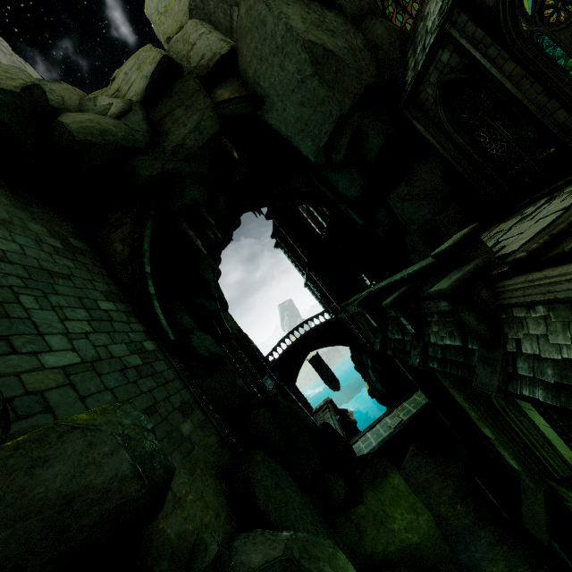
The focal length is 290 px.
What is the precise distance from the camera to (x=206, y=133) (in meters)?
12.6

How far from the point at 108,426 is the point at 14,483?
3.35ft

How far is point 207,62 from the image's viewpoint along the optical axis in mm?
12344

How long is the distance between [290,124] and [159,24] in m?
10.0

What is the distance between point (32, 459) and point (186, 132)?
12500 mm

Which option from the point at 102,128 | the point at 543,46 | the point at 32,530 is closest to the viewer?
the point at 32,530

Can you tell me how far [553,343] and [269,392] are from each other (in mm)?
18584

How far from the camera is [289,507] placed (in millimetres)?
8992

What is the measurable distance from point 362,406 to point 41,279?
140 ft

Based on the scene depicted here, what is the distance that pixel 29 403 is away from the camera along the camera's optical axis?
5148 millimetres

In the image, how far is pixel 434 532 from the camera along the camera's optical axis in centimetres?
1085

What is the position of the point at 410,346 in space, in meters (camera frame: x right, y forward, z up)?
(4.96, 11.38, -2.40)

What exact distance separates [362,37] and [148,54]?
8.66 m

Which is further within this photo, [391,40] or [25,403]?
[391,40]

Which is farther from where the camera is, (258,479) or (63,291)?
(258,479)

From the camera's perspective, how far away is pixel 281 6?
34.7 ft

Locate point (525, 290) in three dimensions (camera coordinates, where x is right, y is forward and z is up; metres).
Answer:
(4.72, 5.64, -0.08)

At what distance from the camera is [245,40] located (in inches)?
468

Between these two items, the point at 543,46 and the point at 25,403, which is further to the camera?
the point at 543,46

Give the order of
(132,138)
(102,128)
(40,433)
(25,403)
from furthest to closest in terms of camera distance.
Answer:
(132,138) > (102,128) > (25,403) > (40,433)

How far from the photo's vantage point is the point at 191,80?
40.3 ft

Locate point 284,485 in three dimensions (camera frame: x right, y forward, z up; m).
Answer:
(-0.05, 9.76, -6.82)

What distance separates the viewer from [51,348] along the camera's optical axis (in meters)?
6.43
